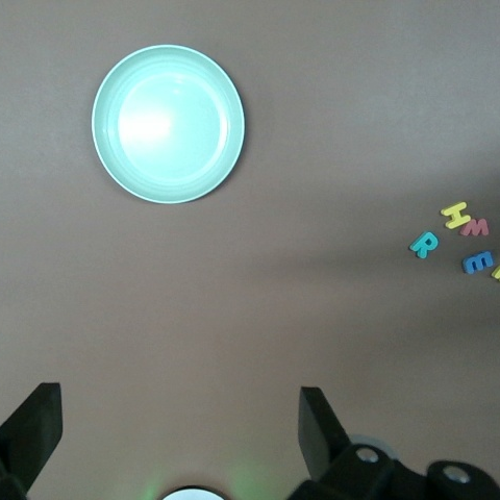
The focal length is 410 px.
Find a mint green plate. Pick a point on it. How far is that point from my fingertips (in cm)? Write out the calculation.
Where the fingertips would meet: pixel (181, 407), depth ≈ 16.4 cm
Mint green plate: pixel (167, 109), depth ≈ 54.0 cm
Forward = object depth - fingertip depth = 54.0 - 16.4 = 37.6 cm
Right of the fingertips ≈ -4.2 cm
Down from the fingertips ≈ -25.6 cm
Straight-line distance = sqrt(forward^2 + right^2 + down^2) = sqrt(37.6^2 + (-4.2)^2 + (-25.6)^2) = 45.7 cm
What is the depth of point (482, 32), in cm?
51.6
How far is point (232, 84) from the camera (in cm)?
51.2
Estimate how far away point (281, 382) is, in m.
0.640
